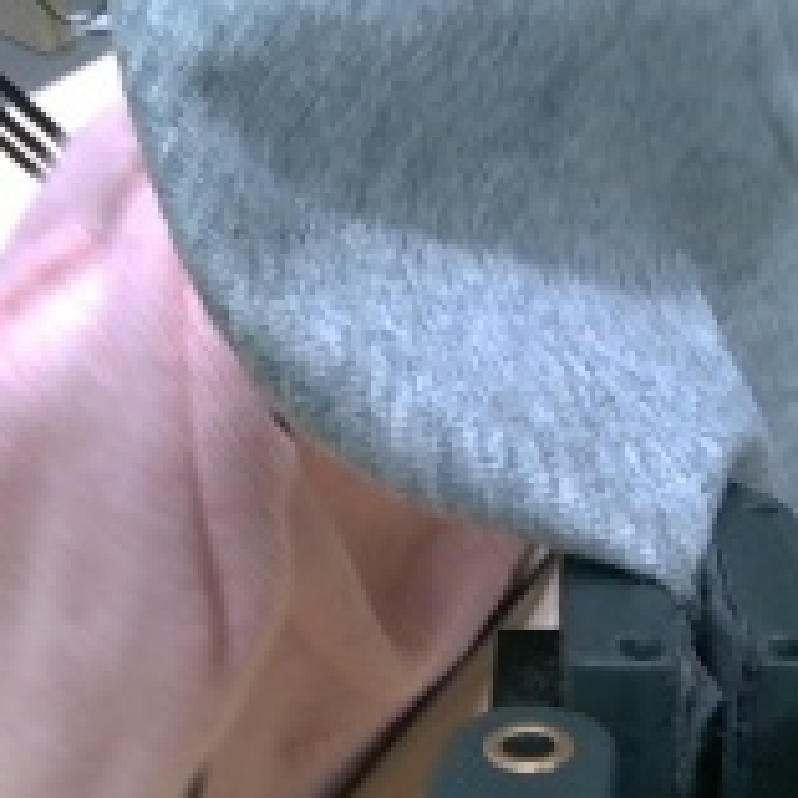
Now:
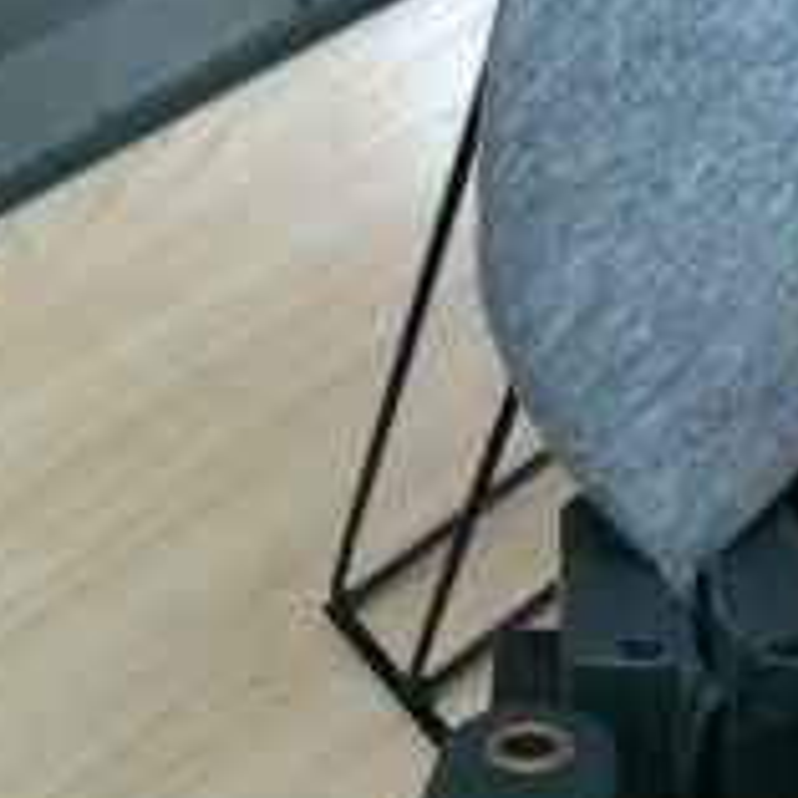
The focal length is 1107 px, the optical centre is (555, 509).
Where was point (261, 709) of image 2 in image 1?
out of view
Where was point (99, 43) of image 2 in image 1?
out of view
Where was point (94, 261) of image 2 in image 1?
out of view
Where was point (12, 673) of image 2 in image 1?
out of view
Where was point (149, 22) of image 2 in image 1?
out of view
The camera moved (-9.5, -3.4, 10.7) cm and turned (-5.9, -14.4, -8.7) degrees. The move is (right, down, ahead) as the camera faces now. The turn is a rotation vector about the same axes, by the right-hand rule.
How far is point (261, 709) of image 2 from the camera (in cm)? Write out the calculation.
Match in image 1: out of view, so can't triangulate
Depth ≈ 25.0 cm
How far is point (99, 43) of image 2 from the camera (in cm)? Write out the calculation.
Match in image 1: out of view, so can't triangulate
Depth ≈ 134.7 cm
